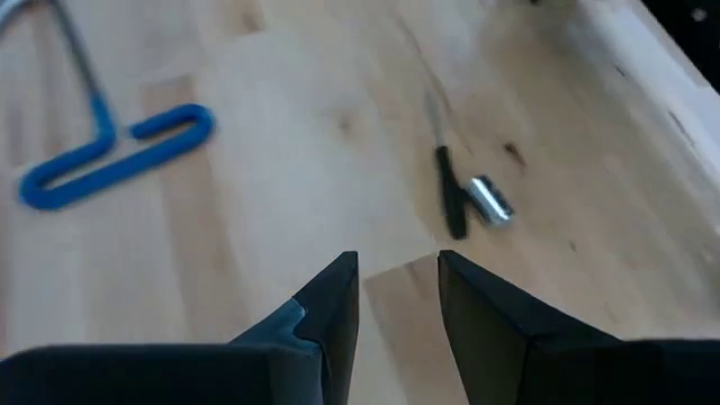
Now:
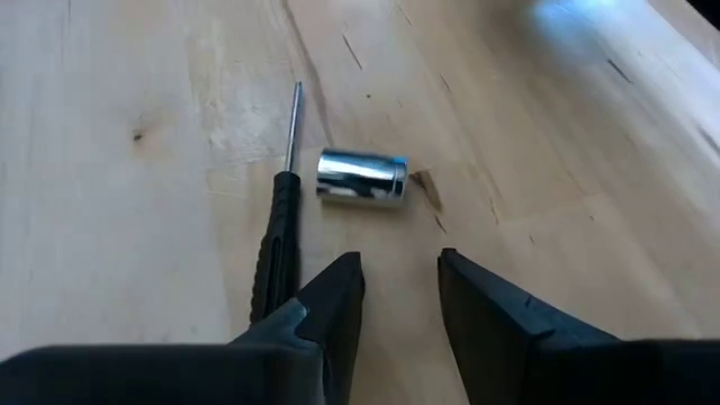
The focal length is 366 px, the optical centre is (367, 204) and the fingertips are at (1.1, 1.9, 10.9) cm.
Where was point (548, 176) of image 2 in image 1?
[581, 142]
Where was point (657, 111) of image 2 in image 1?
[642, 98]
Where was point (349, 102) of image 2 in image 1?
[462, 100]
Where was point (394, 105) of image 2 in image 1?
[488, 101]
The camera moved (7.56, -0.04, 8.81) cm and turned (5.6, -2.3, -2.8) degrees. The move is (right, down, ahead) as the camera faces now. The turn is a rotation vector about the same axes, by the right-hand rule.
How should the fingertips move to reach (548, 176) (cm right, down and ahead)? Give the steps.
Match in image 1: (581, 142)
Lens distortion: small
With the camera's turn undone = (581, 142) rotated by (-5.6, 2.3, 2.8) degrees = (601, 188)
Disparity in x = 601 - 548 = 53 px
Pixels from centre = 601 - 367 = 234 px
Depth = (focal length * move right - pixels from centre * move ahead) / disparity = (366 * 7.56 - 234 * 8.81) / 53 = (2766.96 - 2061.54) / 53 = 705.42 / 53 = 13.3 cm
Right of the camera = (x - centre x) * depth / focal length = (548 - 367) * 13.3 / 366 = 6.6 cm
Down from the camera = (y - centre y) * depth / focal length = (176 - 204) * 13.3 / 366 = -1.0 cm
From the fingertips = (right, down, depth) - fingertips = (6.6, -1.0, 13.3) - (1.1, 1.9, 10.9) = (5.5, -2.9, 2.4) cm
Between the fingers? no
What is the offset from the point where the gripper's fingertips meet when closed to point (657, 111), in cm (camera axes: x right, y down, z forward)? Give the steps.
Match in image 1: (642, 98)
Lens distortion: small
With the camera's turn undone = (642, 98) rotated by (-5.6, 2.3, 2.8) degrees = (663, 147)
Disparity in y = 147 - 111 = 36 px
Pixels from centre = 147 - 204 = -57 px
Depth = (focal length * move down - pixels from centre * move ahead) / disparity = (366 * (-0.04) - (-57) * 8.81) / 36 = (-14.64 - (-502.17)) / 36 = 487.53 / 36 = 13.5 cm
Right of the camera ~ 10.9 cm
Down from the camera ~ -3.5 cm
From the fingertips = (right, down, depth) - fingertips = (10.9, -3.5, 13.5) - (1.1, 1.9, 10.9) = (9.8, -5.4, 2.6) cm
Between the fingers? no
